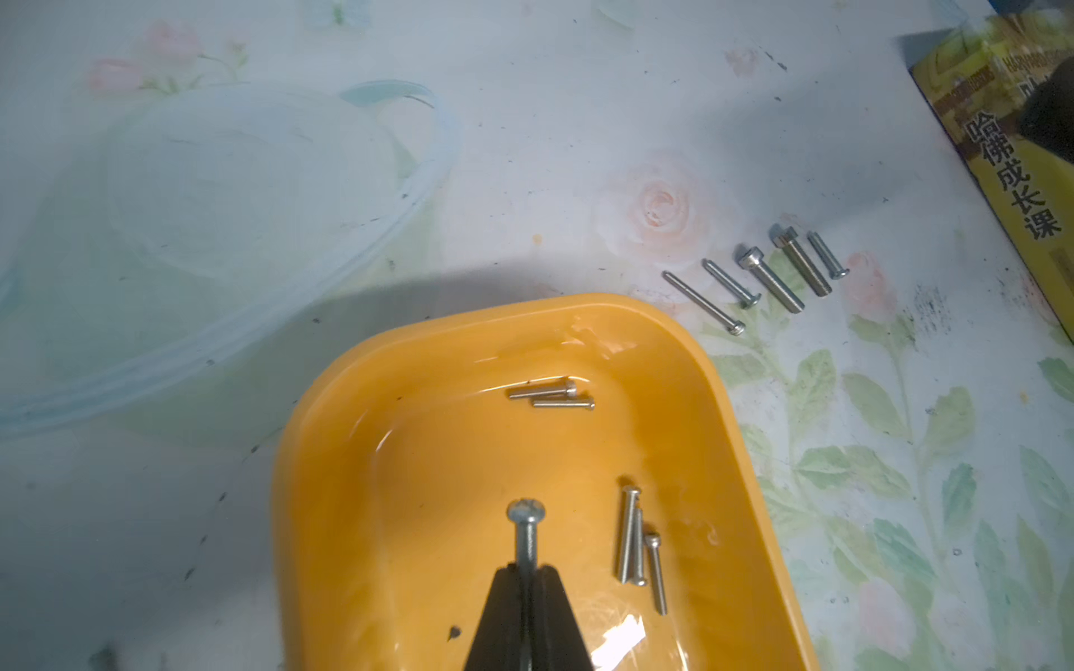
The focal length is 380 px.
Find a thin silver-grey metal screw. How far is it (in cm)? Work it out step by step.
Position in the image: (733, 325)
Opposite edges: (661, 275), (742, 331)
Size in the image = √((742 − 661)² + (331 − 275)²) = 98 px
True size ≈ 5.8 cm
Depth = focal length × true size ÷ size in the image = 380 × 5.8 ÷ 98 = 22.5 cm
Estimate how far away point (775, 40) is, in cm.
29.6
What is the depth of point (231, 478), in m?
0.17
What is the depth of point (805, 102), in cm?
28.6
